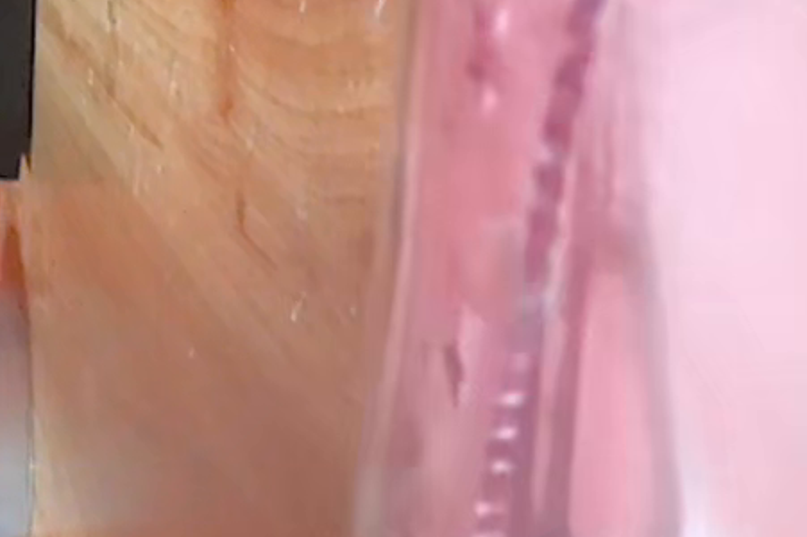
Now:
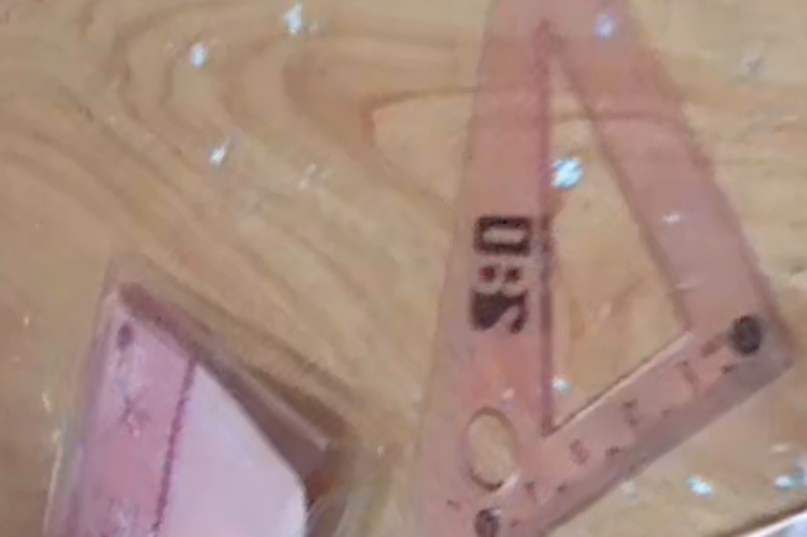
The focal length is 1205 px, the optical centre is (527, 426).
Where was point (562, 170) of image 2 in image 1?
out of view
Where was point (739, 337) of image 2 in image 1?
out of view
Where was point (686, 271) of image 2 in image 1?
out of view
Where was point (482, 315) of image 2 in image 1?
out of view
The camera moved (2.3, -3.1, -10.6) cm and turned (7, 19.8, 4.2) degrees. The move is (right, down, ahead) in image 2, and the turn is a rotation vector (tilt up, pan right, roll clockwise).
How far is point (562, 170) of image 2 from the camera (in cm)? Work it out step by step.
In image 1: out of view, so can't triangulate
Depth ≈ 16.4 cm
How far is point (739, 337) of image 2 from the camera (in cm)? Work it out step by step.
In image 1: out of view, so can't triangulate
Depth ≈ 14.6 cm
